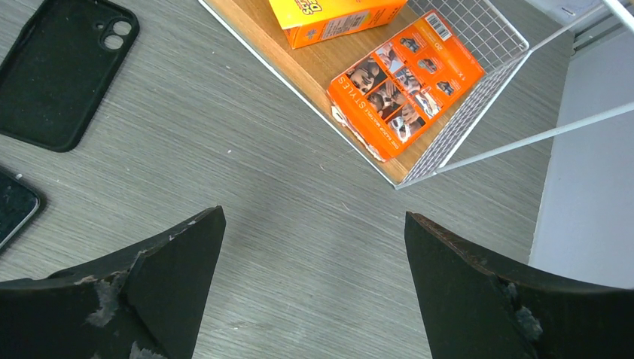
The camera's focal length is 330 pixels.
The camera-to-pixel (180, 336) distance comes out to 106 mm.
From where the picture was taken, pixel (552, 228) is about 404 mm away.
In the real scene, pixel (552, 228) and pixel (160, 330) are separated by 462 mm, point to point.
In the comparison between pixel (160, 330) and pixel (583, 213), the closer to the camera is pixel (160, 330).
